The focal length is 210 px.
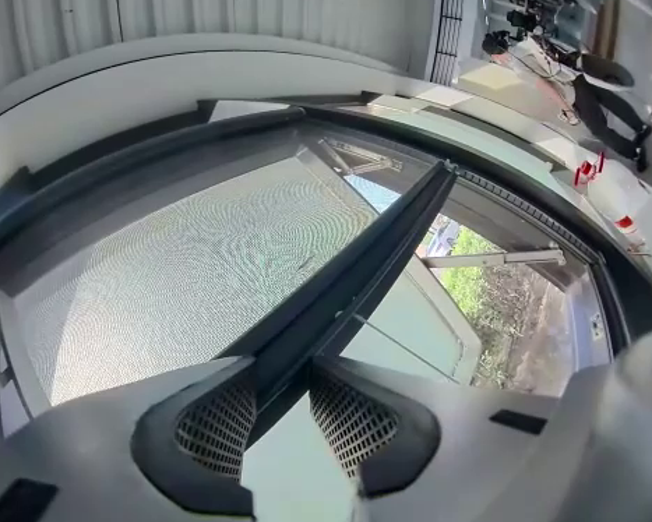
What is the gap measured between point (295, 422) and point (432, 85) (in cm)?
318.7

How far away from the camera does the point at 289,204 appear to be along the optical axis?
1.589 ft

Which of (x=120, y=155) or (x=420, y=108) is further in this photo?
(x=420, y=108)

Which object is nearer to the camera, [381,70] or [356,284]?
[356,284]

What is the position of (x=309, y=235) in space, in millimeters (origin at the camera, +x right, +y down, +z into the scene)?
(-36, -58, 467)

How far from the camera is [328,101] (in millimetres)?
1509

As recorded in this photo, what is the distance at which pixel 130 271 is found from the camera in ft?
0.869

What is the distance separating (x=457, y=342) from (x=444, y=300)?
0.124m

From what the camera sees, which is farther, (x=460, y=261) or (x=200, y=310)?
(x=460, y=261)

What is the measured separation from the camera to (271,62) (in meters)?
0.947

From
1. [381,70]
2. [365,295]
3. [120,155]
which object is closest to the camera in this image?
[365,295]

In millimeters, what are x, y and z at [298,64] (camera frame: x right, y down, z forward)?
(-125, -1316, 1092)

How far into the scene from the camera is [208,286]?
322 mm

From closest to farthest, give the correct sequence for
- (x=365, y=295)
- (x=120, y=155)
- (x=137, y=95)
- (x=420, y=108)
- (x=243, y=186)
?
(x=365, y=295), (x=120, y=155), (x=243, y=186), (x=137, y=95), (x=420, y=108)

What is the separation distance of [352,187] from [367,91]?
199.3 centimetres

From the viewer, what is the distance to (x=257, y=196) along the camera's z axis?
0.455 m

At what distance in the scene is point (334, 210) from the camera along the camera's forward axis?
1.769 feet

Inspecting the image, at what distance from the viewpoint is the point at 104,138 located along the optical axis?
0.515 m

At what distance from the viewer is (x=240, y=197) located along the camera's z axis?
17.07 inches

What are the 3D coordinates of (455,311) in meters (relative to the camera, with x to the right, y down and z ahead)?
(0.343, 0.132, 0.524)

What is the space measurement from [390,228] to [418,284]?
421 millimetres

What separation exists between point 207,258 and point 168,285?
0.084 meters

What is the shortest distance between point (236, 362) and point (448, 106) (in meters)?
3.068
